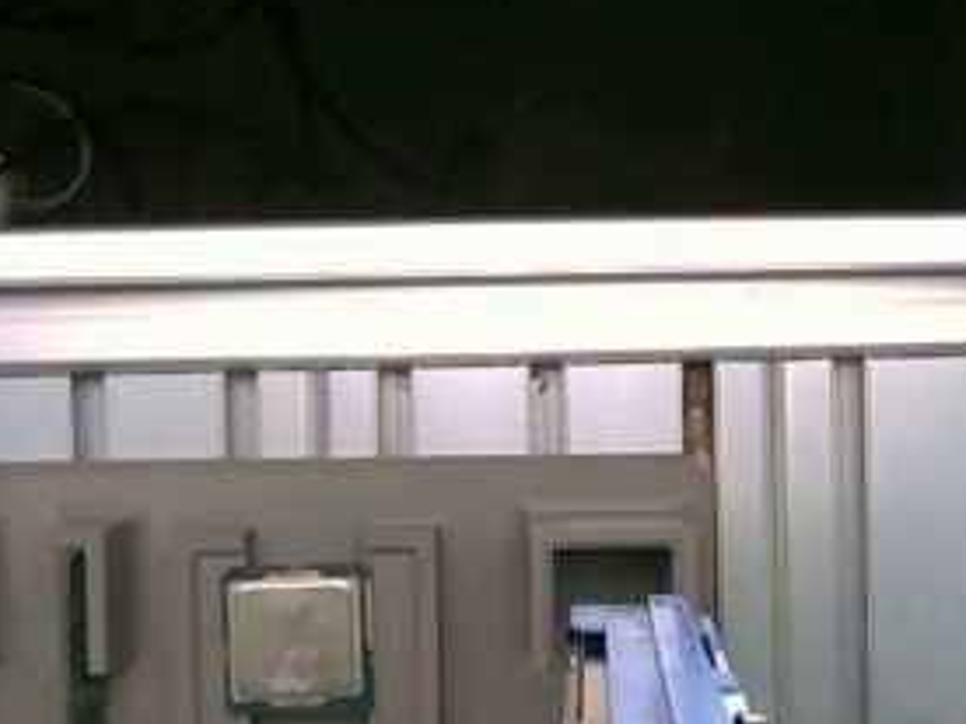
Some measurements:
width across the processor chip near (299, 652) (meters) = 0.03
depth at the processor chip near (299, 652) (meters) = 0.34
